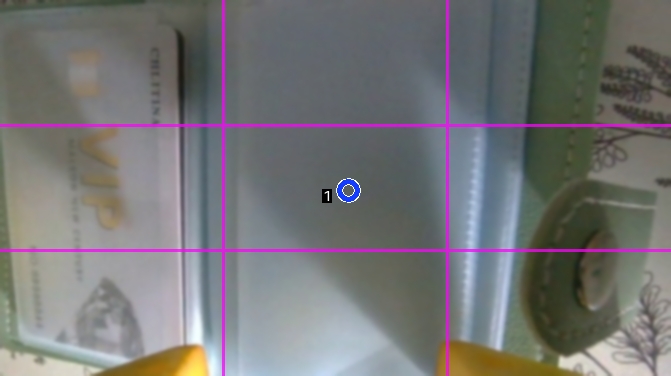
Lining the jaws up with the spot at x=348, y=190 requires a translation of 0.01 m right and 0.03 m up.
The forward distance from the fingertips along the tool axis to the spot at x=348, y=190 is 0.02 m.
